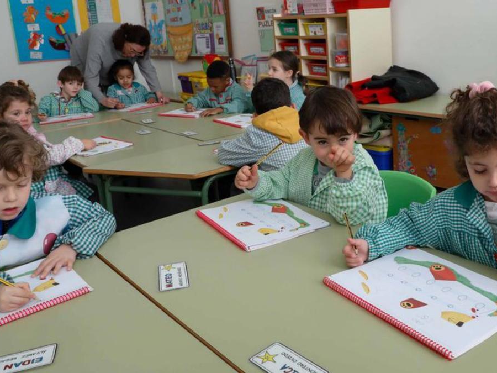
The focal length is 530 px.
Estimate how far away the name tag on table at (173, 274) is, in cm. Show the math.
Endpoints: (158, 278), (188, 274)
Actual span ≈ 7.2 cm
Span in pixels = √((188 − 158)² + (278 − 274)²) = 30 px
Distance = focal length × actual span / span in pixels = 530 × 7.2 / 30 = 127.2 cm
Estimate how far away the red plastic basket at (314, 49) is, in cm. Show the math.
Endpoints: (305, 48), (326, 48)
Actual span ≈ 17.2 cm
Span in pixels = 326 − 305 = 21 px
Distance = focal length × actual span / span in pixels = 530 × 17.2 / 21 = 434.1 cm
